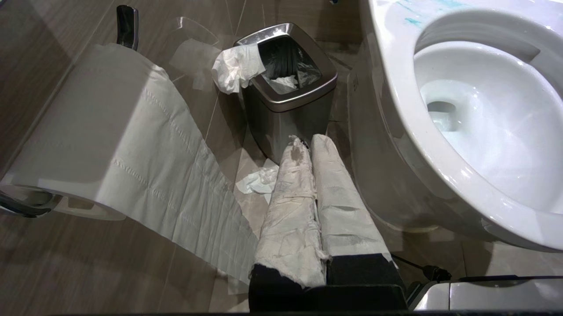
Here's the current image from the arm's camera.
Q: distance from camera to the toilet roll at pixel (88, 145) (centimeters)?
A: Approximately 15.0 cm.
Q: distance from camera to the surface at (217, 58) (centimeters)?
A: Approximately 57.0 cm.
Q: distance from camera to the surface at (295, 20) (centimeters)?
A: Approximately 101.2 cm.
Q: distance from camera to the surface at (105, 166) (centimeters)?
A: Approximately 15.1 cm.
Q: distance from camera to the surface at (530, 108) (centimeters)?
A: Approximately 52.5 cm.
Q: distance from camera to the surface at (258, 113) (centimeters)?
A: Approximately 64.1 cm.
